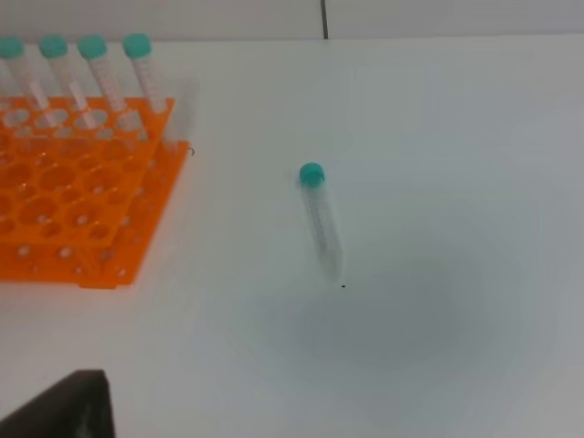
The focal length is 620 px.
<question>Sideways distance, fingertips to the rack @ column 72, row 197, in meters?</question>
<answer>0.21 meters left, more or less.</answer>
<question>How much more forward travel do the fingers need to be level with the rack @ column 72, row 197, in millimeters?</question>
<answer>383 millimeters from the fingertips.</answer>
